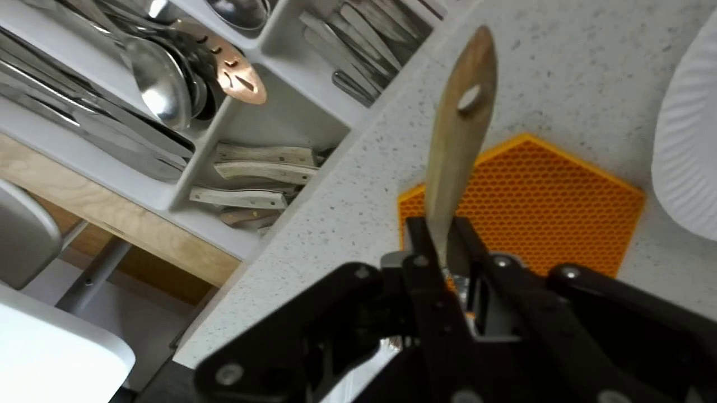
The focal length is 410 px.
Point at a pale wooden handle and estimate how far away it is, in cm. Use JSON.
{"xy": [297, 155], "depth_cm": 46.4}
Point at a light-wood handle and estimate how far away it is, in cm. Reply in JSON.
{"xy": [464, 113], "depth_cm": 14.1}
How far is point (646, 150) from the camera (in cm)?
26.2
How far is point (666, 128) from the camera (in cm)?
23.2
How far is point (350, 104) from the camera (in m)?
0.418
